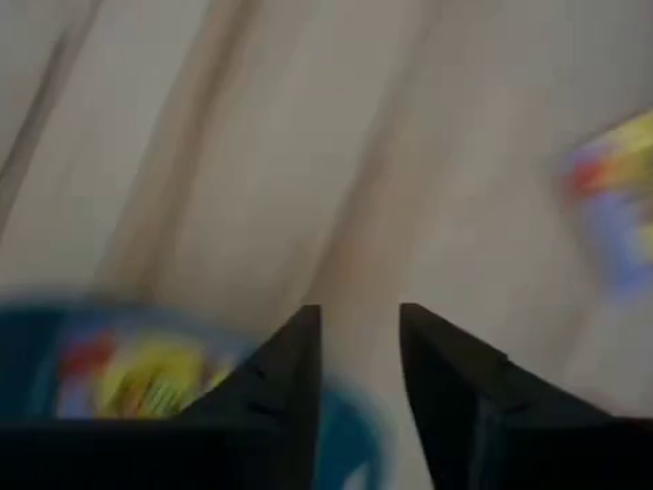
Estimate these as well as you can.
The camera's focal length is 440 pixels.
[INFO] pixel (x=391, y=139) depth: 21.1 cm
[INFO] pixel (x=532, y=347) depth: 22.3 cm
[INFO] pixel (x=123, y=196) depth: 19.5 cm
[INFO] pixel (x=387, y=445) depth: 21.4 cm
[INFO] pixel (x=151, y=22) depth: 19.5 cm
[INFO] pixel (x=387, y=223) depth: 21.2 cm
